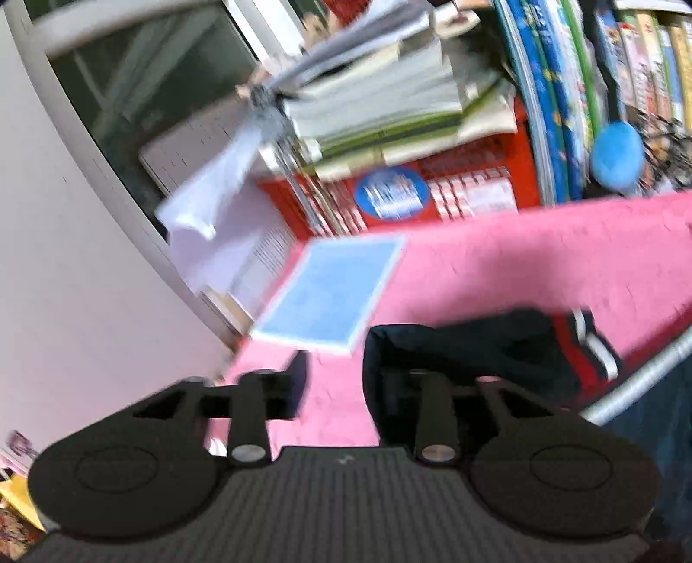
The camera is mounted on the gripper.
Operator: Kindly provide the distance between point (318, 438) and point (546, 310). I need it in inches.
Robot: 9.0 inches
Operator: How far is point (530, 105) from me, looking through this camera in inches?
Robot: 10.5 inches
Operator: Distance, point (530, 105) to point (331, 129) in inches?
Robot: 8.9 inches
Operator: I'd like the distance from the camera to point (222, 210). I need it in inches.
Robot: 13.9 inches
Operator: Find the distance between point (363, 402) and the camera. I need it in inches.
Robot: 10.7 inches
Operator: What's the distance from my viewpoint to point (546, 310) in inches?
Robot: 9.7 inches
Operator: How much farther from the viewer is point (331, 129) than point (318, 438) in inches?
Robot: 3.2 inches
